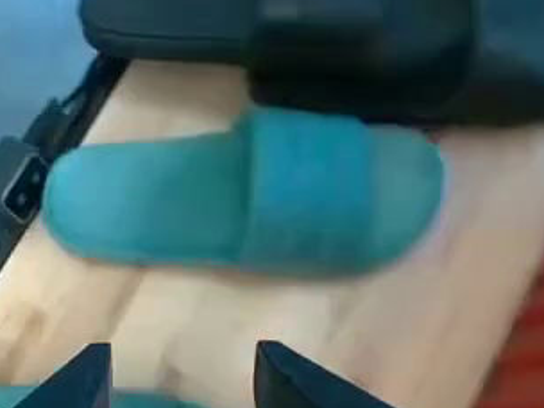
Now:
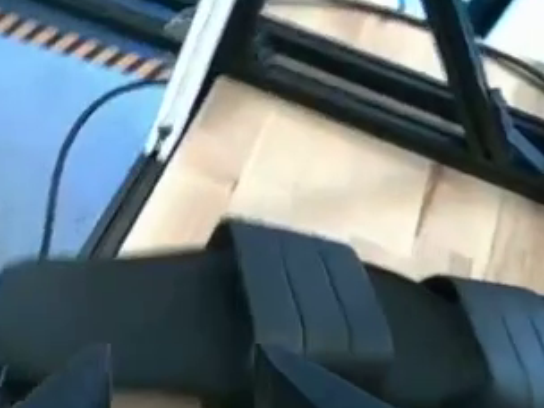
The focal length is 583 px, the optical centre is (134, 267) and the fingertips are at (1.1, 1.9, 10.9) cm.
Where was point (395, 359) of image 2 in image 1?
[384, 22]
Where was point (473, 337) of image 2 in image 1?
[476, 6]
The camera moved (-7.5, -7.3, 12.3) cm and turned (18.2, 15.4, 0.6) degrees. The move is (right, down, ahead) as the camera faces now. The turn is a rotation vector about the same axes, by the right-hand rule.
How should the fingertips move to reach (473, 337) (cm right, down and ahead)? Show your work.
In image 1: (476, 6)
Lens distortion: small
Corrected for the turn = (476, 6) rotated by (-18.2, -15.4, -0.6) degrees = (271, 220)
Shift in x = 271 - 473 = -202 px
Pixels from centre = 271 - 134 = 137 px
Depth = (focal length * move right - pixels from centre * move ahead) / shift = (583 * (-7.5) - 137 * 12.3) / (-202) = (-4372.5 - 1685.1) / (-202) = -6057.6 / (-202) = 30.0 cm
Right of the camera ~ 17.6 cm
Down from the camera ~ 3.6 cm
Offset = (right, down, depth) - fingertips = (17.6, 3.6, 30.0) - (1.1, 1.9, 10.9) = (16.5, 1.7, 19.1) cm
Between the fingers? no
